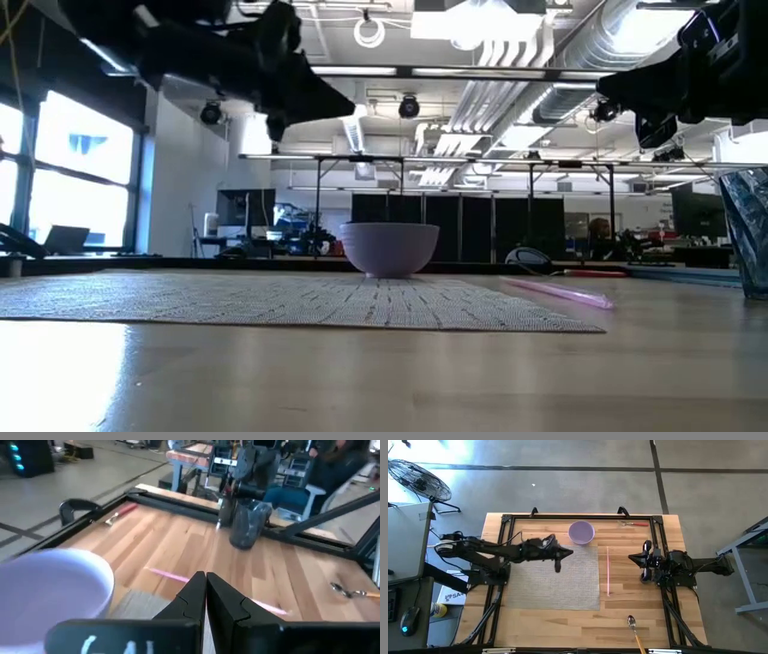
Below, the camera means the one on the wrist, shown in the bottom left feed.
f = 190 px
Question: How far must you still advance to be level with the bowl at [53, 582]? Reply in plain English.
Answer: The approach depth from the fingertips to the bowl at [53, 582] is about 15.7 cm.

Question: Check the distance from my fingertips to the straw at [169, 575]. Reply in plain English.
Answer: Measured from the fingertips, the straw at [169, 575] is 31.4 cm away.

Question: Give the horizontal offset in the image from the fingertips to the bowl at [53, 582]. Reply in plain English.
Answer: The left-right offset of the bowl at [53, 582] with respect to the end effector is 22.0 cm left.

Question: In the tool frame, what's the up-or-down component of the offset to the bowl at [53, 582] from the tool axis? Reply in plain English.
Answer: Measured in the wrist cam image, the bowl at [53, 582]'s vertical distance from the end effector's aim line is 9.3 cm down.

